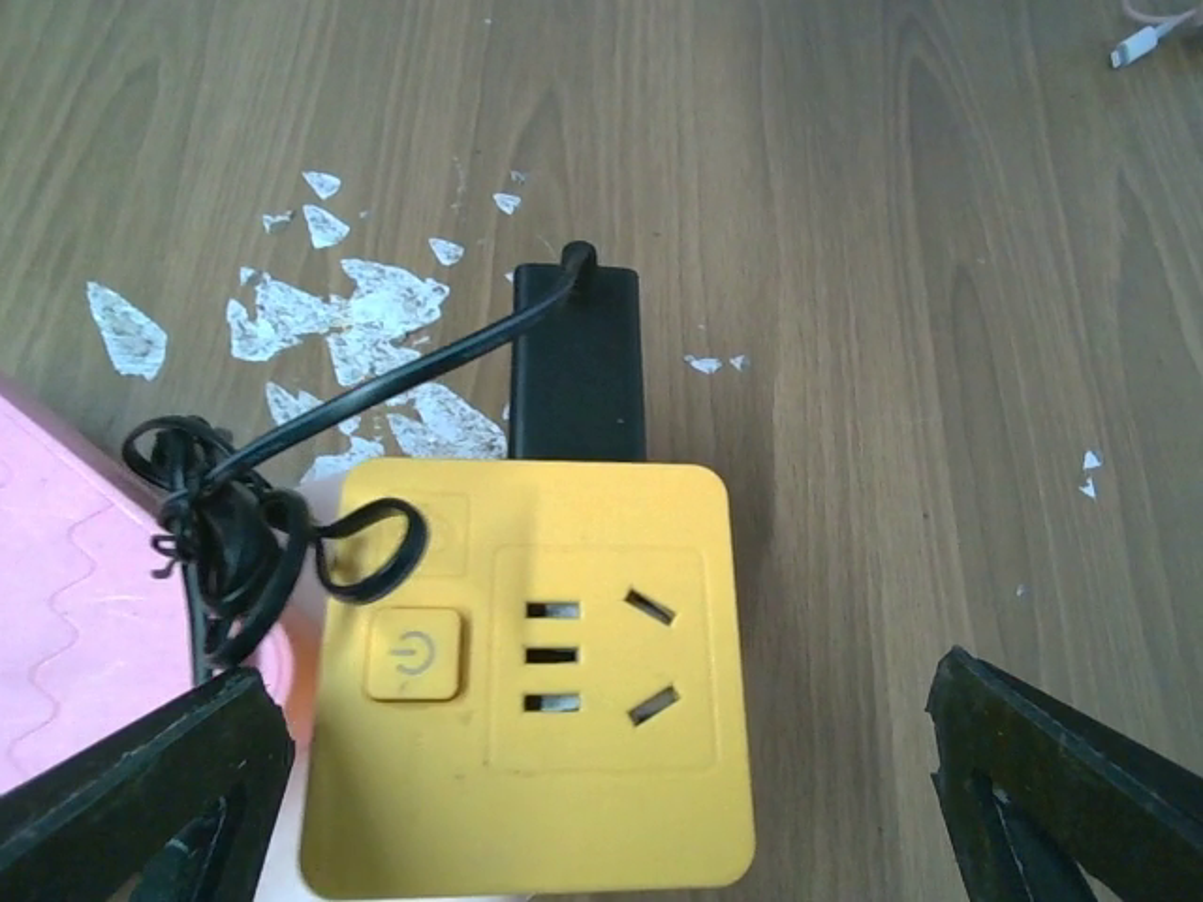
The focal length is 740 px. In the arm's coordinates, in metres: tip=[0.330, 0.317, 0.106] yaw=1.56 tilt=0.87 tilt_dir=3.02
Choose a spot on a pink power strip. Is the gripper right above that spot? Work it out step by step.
Pink power strip: at (94, 637)
Spot straight below the gripper: (603, 709)
Offset right in the picture ≈ -0.081 m
Offset up in the picture ≈ 0.012 m
Picture right, in the arm's axes = (cos(yaw), sin(yaw)) = (cos(1.56), sin(1.56)) = (0.011, 1.000)
Picture up, in the arm's axes = (-sin(yaw), cos(yaw)) = (-1.000, 0.011)
Move = offset right · picture right + offset up · picture up = -0.081 · (0.011, 1.000) + 0.012 · (-1.000, 0.011) = (-0.013, -0.081) m
Target = tip + move = (0.330, 0.317) + (-0.013, -0.081) = (0.317, 0.236) m
Distance to move = √((-0.013)² + (-0.081)²) = 0.082 m
Lined up (within 0.02 m)? 0.082 ≥ 0.02, so no
